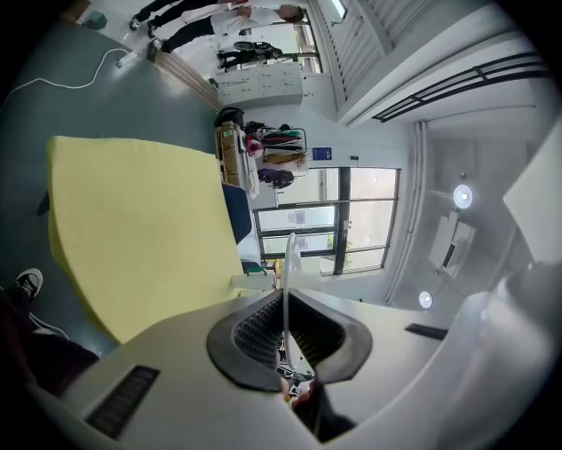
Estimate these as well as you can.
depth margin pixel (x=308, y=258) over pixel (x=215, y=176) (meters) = 3.68
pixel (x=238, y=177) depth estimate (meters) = 2.01
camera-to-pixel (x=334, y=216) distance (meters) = 3.81
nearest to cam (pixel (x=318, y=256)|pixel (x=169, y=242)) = pixel (x=169, y=242)
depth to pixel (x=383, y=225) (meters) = 3.84
